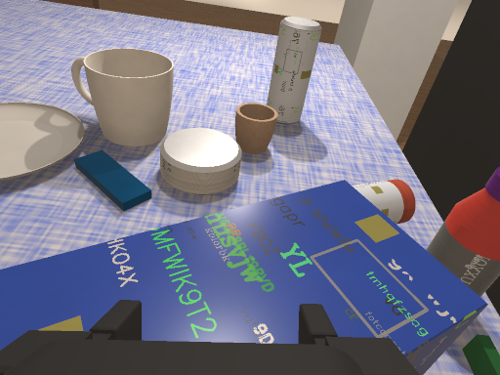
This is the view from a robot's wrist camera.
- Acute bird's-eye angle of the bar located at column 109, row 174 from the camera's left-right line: 42 deg
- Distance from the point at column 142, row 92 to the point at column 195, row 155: 92mm
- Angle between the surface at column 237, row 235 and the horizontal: 0 deg
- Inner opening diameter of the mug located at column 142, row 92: 91mm
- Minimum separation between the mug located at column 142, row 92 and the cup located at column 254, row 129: 77mm
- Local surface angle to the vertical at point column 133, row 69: 4 deg
